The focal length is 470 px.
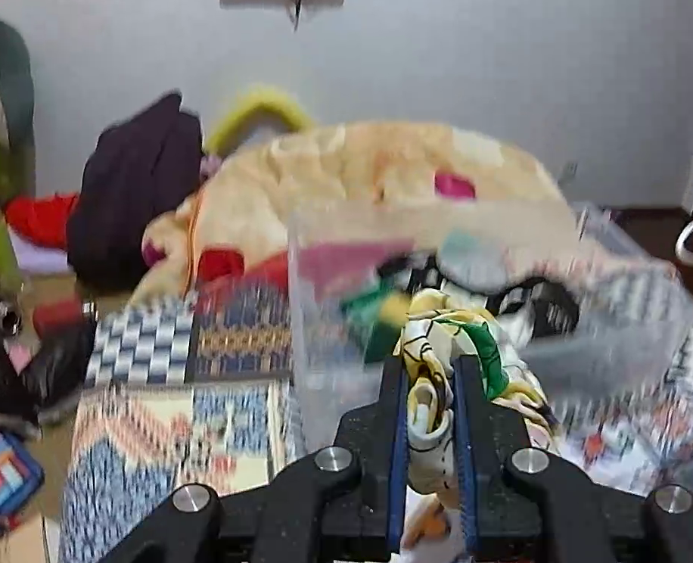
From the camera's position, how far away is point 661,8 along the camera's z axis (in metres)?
1.42

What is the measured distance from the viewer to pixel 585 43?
1497mm

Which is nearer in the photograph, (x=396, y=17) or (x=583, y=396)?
(x=583, y=396)

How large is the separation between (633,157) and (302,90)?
5.064 ft

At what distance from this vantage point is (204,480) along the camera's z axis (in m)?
0.24

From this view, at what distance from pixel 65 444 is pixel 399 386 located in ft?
2.10

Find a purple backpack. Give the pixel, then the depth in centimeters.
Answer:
[138,203], 77.5 centimeters

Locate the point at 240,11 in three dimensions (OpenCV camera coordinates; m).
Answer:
(-0.388, -0.867, 1.325)

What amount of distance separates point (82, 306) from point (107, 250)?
107mm

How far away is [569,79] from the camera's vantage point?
158.5cm

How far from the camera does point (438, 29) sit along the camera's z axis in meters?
1.43

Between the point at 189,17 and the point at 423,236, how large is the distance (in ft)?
4.59

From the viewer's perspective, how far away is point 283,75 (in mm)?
1470

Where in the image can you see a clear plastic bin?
[623, 324]

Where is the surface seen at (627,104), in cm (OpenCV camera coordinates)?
(121.7, -78.7, 167.1)

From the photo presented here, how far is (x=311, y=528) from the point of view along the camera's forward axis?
0.07 metres

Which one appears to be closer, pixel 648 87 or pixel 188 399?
pixel 188 399

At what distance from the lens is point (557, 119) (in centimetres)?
168.4

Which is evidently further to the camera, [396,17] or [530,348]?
[396,17]
